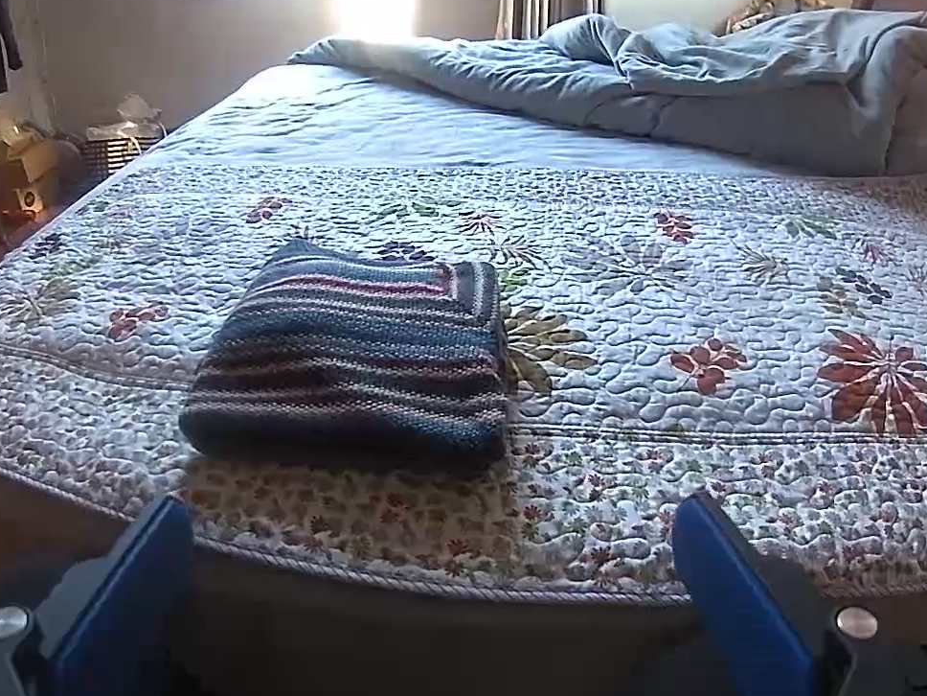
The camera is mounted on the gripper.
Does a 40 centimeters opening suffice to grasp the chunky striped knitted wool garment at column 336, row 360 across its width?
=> yes
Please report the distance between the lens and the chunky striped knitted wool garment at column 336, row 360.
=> approximately 48 centimeters
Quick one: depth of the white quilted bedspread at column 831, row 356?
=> approximately 51 centimeters
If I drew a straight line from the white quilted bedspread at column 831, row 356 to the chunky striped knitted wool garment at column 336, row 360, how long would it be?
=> approximately 49 centimeters
